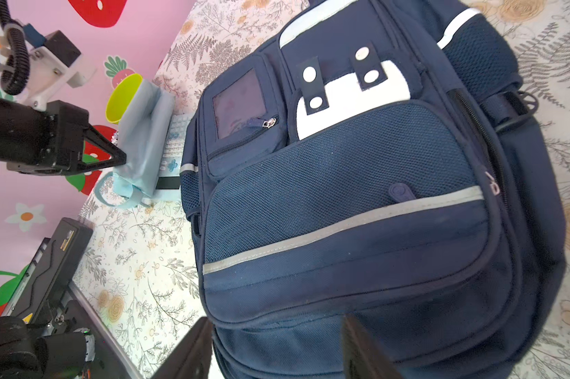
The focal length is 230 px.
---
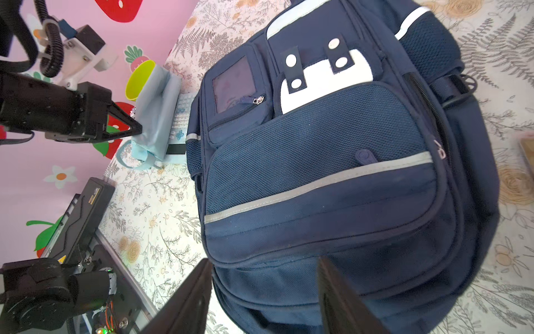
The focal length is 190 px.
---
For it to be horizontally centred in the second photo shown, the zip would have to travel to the left.
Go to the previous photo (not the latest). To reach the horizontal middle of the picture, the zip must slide left.
